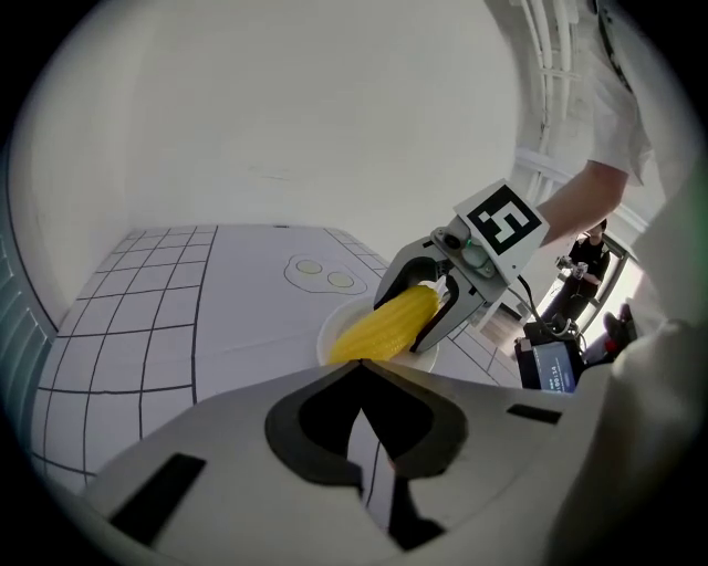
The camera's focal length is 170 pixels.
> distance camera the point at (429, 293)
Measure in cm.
19.4 cm
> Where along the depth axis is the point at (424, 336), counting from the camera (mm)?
169 mm
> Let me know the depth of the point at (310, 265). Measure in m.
0.299 m
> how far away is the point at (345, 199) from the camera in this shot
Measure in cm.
50.4 cm
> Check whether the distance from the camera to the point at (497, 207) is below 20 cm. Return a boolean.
True
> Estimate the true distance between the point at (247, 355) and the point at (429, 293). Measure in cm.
20.7 cm
